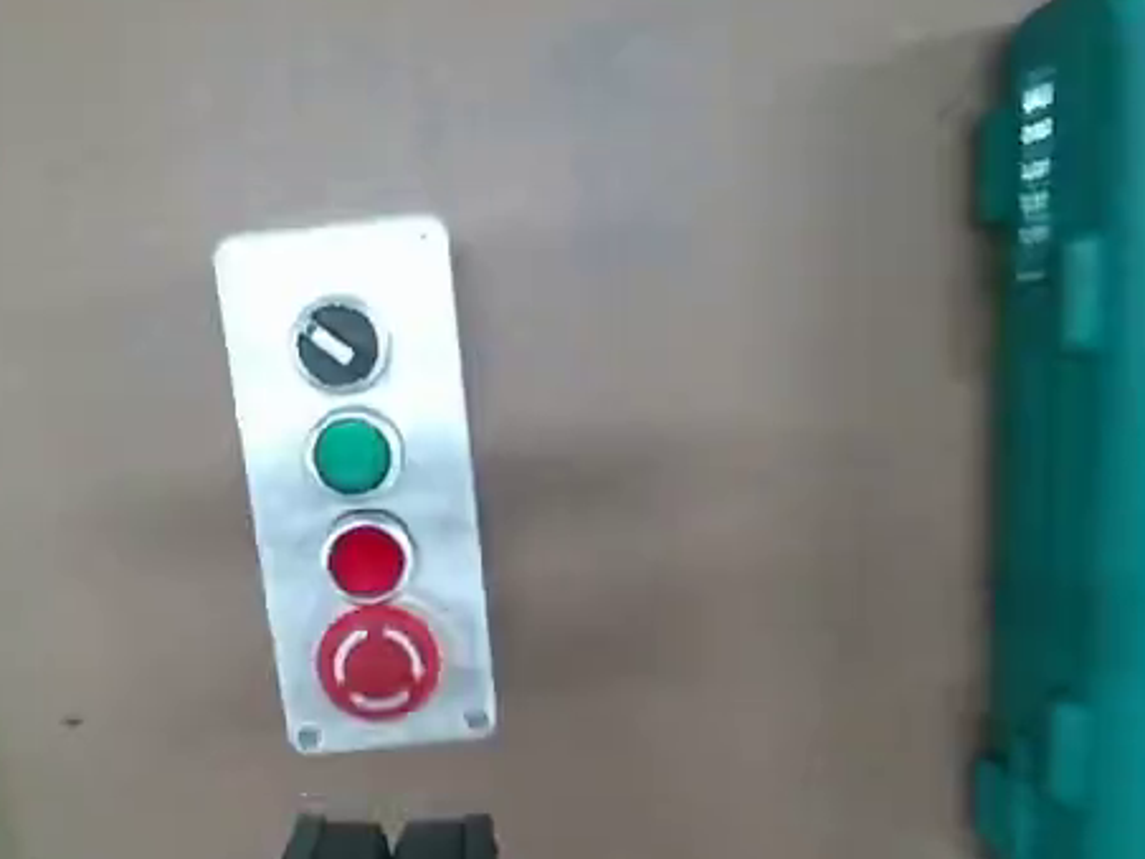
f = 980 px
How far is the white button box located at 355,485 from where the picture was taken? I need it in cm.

Around 30.1 centimeters

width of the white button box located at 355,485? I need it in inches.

Around 2.8 inches

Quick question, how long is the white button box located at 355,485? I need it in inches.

Around 6.5 inches

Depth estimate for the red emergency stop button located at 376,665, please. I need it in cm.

Around 30.7 centimeters

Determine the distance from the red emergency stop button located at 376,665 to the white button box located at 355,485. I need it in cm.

Around 5.6 centimeters

